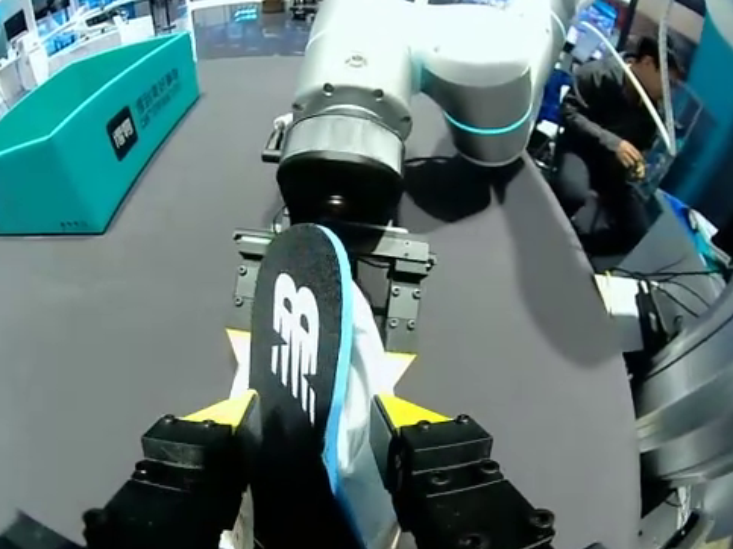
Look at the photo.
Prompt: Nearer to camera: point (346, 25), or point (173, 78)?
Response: I'd say point (346, 25).

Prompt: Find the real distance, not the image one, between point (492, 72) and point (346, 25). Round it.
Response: About 12 centimetres.

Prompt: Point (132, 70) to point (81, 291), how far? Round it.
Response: Looks like 28 centimetres.

